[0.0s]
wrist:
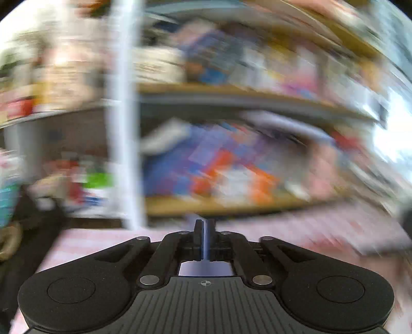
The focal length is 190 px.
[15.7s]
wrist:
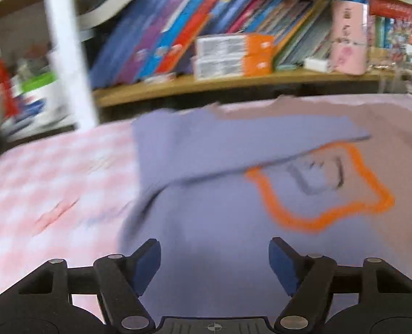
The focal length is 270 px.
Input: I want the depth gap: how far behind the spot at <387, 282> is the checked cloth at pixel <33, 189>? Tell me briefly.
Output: It's 236 mm deeper.
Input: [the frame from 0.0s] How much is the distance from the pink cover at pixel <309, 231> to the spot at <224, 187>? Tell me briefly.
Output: ~236 mm
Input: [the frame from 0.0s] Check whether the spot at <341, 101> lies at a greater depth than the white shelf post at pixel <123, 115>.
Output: Yep
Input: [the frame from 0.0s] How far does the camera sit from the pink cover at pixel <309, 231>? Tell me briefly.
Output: About 399 mm from the camera.
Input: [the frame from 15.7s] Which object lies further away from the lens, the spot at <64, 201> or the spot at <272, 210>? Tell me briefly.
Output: It's the spot at <64, 201>.
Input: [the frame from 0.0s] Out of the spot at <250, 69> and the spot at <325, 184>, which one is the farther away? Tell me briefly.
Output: That's the spot at <325, 184>.
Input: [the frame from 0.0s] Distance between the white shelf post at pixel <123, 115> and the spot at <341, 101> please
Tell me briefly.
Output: It's about 576 mm.
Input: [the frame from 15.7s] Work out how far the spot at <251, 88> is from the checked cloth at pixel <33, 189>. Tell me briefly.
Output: That's roughly 425 mm.
